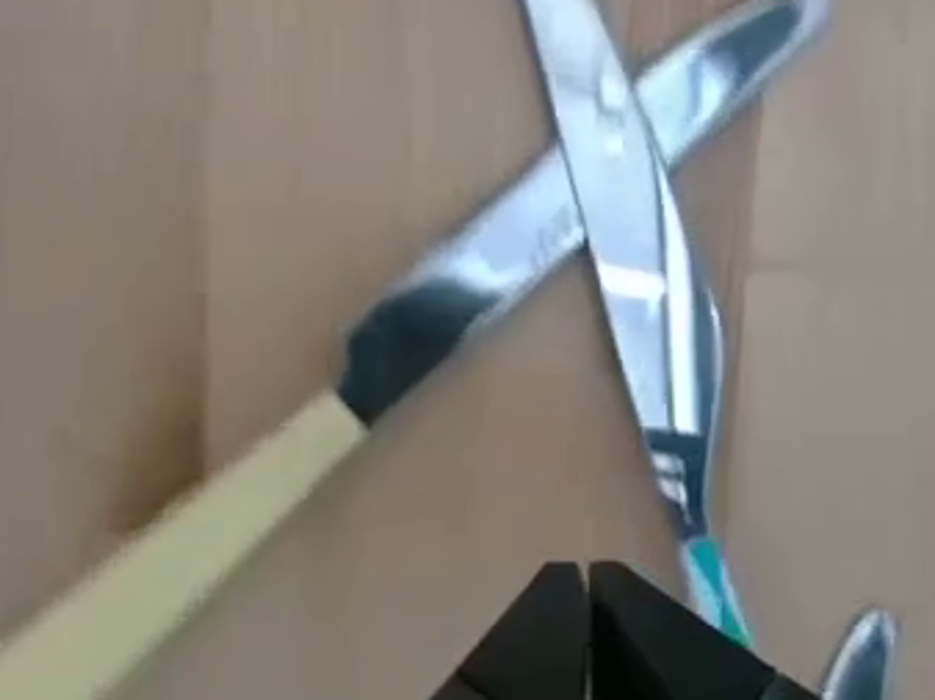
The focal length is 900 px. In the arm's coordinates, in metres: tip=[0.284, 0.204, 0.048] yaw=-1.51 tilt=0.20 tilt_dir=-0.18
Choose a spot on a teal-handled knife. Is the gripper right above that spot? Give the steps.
Teal-handled knife: pixel (634, 355)
Going straight down, the gripper lands at: (541, 495)
Gap right in the picture ≈ 0.017 m
Gap up in the picture ≈ 0.025 m
Picture right, in the arm's axes = (cos(yaw), sin(yaw)) = (cos(-1.51), sin(-1.51)) = (0.061, -0.998)
Picture up, in the arm's axes = (-sin(yaw), cos(yaw)) = (0.998, 0.061)
Move = gap right × picture right + gap up × picture up = 0.017 × (0.061, -0.998) + 0.025 × (0.998, 0.061) = (0.026, -0.015) m
Goal = tip + move = (0.284, 0.204) + (0.026, -0.015) = (0.310, 0.189) m
Length of the move = √(0.026² + (-0.015)²) = 0.030 m
Lined up (within 0.02 m)? 0.030 ≥ 0.02, so no
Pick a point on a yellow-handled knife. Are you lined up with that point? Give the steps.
Yellow-handled knife: pixel (203, 563)
Going straight down, the gripper lands at: (541, 495)
Gap right in the picture ≈ -0.060 m
Gap up in the picture ≈ -0.011 m
Picture right, in the arm's axes = (cos(yaw), sin(yaw)) = (cos(-1.51), sin(-1.51)) = (0.061, -0.998)
Picture up, in the arm's axes = (-sin(yaw), cos(yaw)) = (0.998, 0.061)
Move = gap right × picture right + gap up × picture up = -0.060 × (0.061, -0.998) + (-0.011) × (0.998, 0.061) = (-0.015, 0.059) m
Goal = tip + move = (0.284, 0.204) + (-0.015, 0.059) = (0.269, 0.263) m
Length of the move = √((-0.015)² + 0.059²) = 0.061 m
Lined up (within 0.02 m)? 0.061 ≥ 0.02, so no
